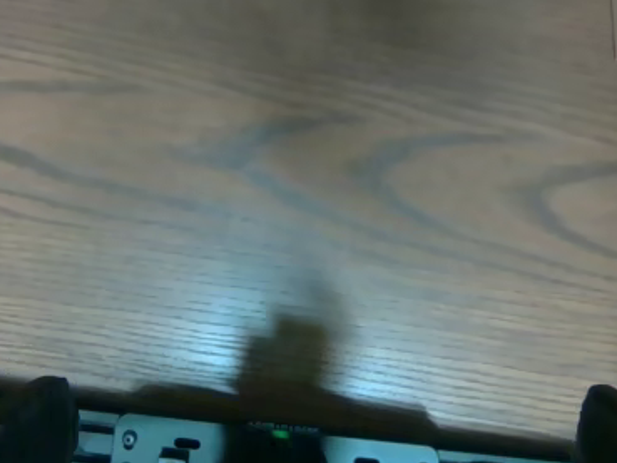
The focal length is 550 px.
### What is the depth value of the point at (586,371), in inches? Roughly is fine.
14 inches

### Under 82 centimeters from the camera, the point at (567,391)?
Yes

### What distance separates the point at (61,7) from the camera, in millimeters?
356 millimeters

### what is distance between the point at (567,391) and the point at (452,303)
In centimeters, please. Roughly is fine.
10 centimeters

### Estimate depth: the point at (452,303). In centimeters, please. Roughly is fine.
36 centimeters

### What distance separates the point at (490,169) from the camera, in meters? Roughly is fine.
0.36 meters

